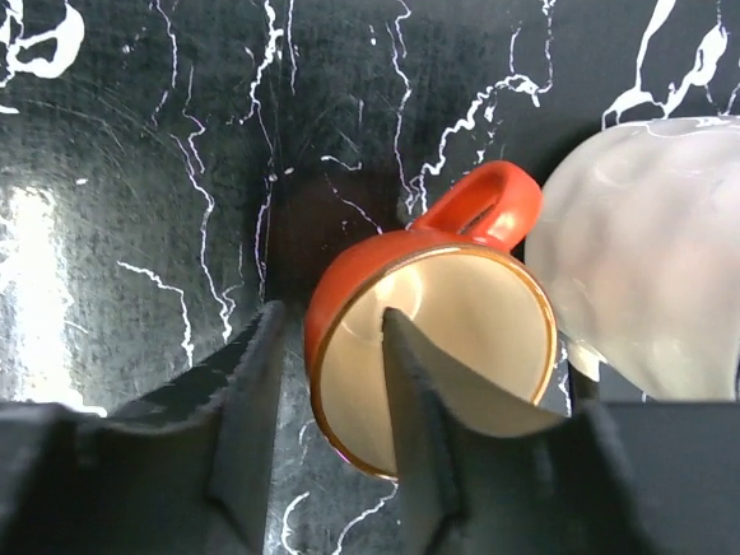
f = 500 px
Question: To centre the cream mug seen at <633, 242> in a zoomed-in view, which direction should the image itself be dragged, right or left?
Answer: left

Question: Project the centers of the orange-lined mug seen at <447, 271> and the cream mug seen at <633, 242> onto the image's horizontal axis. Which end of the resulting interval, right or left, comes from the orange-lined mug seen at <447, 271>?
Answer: left

